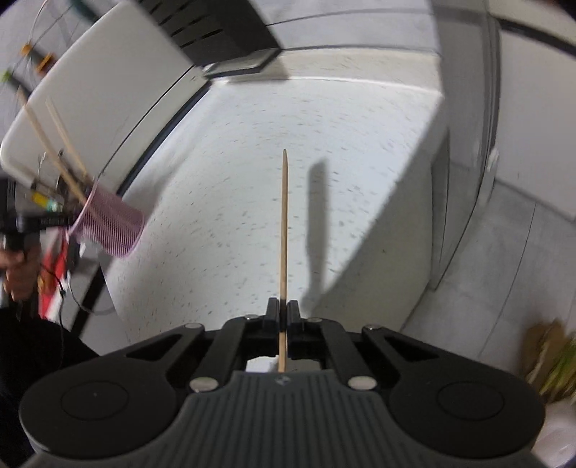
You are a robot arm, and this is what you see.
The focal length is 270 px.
Question: Find the distance between the speckled counter @ [324, 126] and the camera. Measure in millimeters. Number only.
Answer: 270

Question: What is the Euclidean distance between the speckled counter @ [324, 126] and the point at [383, 350]? Measure in millimeters. Number only.
Answer: 253

Question: Which is at a greater distance from the camera, the point at [92, 264] or the point at [175, 359]?
Answer: point at [92, 264]

Question: Let me know the depth of the point at [383, 215]. Measure in millimeters. Number only.
Answer: 208

Question: Is the point at [145, 291] farther from the camera than the point at [496, 254], or is it the other way around?
Answer: point at [496, 254]

Question: Checking: how far is the point at [383, 350] from my camera right now? Measure in millimeters. Number only.
Answer: 73

Question: What's the camera's distance to the point at [313, 117]? Measure in millimeters. Number only.
Answer: 284

Question: If you measured straight from the point at [92, 264] to the point at [145, 291] with a ruler, what would you get? Measure in millimeters. Number only.
Answer: 353

